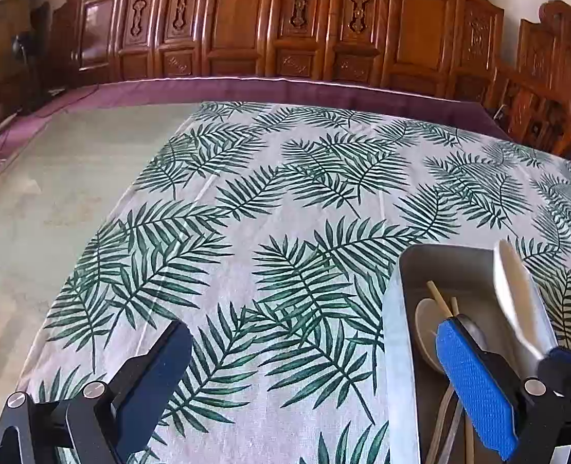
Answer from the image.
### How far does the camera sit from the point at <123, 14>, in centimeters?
Roughly 102.0 cm

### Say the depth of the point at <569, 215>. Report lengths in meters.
Roughly 0.353 m

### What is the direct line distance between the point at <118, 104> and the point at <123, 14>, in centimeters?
Roughly 56.1 cm

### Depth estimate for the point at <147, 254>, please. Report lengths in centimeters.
Roughly 28.0 cm

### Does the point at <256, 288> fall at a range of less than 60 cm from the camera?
Yep

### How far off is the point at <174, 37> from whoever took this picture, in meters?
Roughly 1.065 m

